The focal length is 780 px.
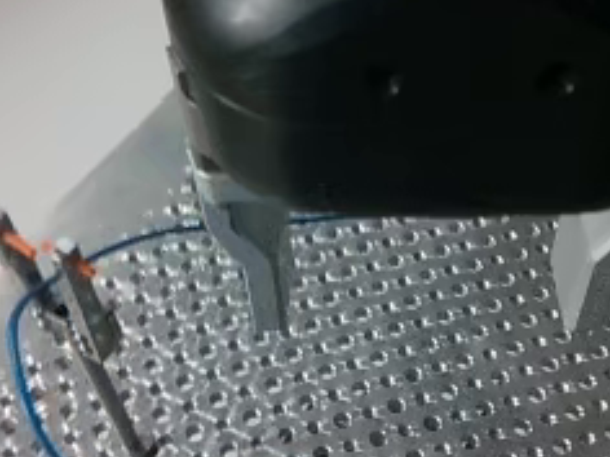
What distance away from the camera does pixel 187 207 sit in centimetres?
47.8

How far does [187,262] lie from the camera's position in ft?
1.486

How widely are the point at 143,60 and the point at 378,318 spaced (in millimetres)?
1234

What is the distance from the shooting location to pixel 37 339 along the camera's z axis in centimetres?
42.3

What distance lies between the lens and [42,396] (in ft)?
1.322

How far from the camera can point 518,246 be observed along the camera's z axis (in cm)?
45.0

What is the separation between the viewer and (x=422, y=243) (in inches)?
17.86

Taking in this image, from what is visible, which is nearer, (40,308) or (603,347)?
(40,308)

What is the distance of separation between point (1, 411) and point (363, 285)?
0.639 ft

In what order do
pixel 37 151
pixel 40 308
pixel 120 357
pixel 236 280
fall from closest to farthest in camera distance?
pixel 40 308 < pixel 120 357 < pixel 236 280 < pixel 37 151

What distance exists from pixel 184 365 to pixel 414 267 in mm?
138

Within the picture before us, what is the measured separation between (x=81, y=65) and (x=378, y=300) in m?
1.249

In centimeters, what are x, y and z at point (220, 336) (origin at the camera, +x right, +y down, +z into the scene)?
(-4.5, 5.8, 42.1)

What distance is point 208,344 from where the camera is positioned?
1.372 feet

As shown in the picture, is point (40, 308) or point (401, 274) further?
point (401, 274)

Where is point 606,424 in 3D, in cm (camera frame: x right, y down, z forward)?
(15.0, 9.8, 37.9)

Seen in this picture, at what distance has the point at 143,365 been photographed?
411 millimetres

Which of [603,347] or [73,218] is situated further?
[73,218]

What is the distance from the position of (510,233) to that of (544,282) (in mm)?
38

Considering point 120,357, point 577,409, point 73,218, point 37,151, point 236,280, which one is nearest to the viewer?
point 577,409

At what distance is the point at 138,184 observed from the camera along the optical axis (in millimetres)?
491

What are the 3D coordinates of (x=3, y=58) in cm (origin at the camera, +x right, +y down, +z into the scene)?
(-56.7, -32.1, 155.6)

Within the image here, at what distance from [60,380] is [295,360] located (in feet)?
0.392
